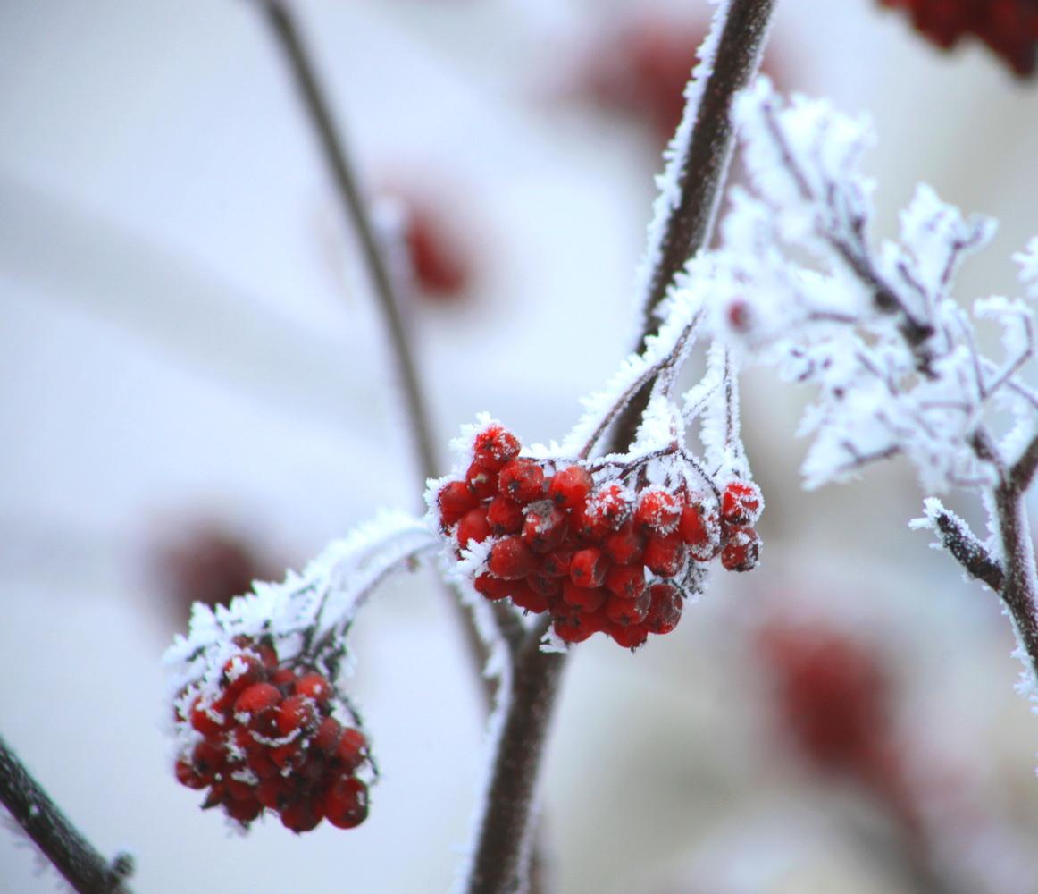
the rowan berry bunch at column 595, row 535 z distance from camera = 31 centimetres
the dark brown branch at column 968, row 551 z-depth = 29 centimetres
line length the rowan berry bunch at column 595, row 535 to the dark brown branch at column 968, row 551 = 8 centimetres
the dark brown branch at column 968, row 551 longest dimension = 2 centimetres
